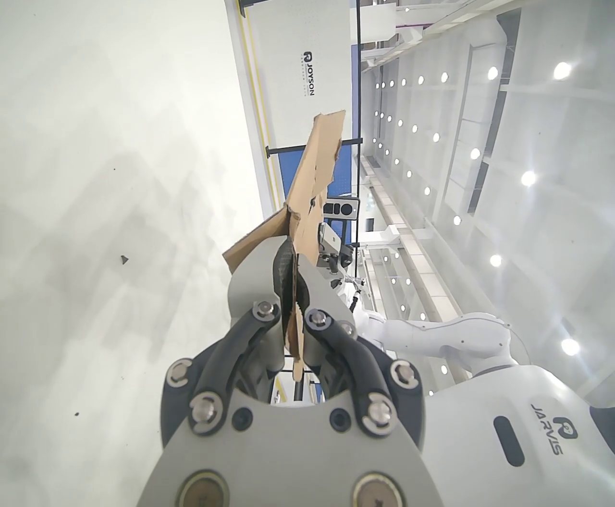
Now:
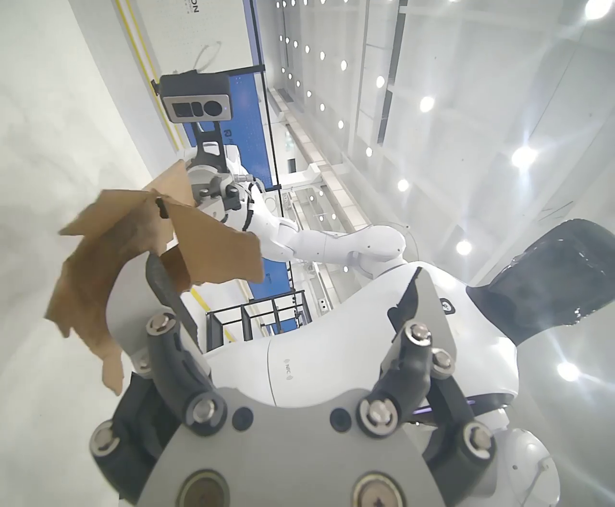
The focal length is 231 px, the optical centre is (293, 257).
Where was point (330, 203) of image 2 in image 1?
[406, 267]
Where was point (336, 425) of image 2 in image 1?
on the gripper
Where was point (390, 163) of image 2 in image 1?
[481, 235]
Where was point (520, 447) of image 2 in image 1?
out of view
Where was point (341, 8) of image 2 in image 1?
[438, 87]
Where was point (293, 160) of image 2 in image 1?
[371, 220]
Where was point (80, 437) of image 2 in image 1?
hidden
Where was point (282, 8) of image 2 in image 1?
[381, 88]
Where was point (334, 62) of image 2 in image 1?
[426, 134]
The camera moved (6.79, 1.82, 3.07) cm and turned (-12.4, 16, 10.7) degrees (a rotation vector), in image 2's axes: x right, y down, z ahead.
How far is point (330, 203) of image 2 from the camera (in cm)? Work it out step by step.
In image 1: (406, 267)
Lens distortion: small
Without the rotation = (406, 267) rotated by (12.4, -16, -10.7) degrees = (331, 204)
Disparity in x = 331 − 330 = 1 px, too small to triangulate
Depth ≈ 687.2 cm
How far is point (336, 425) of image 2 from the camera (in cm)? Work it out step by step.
In image 1: it moves with the camera, so can't triangulate
Depth ≈ 6.0 cm
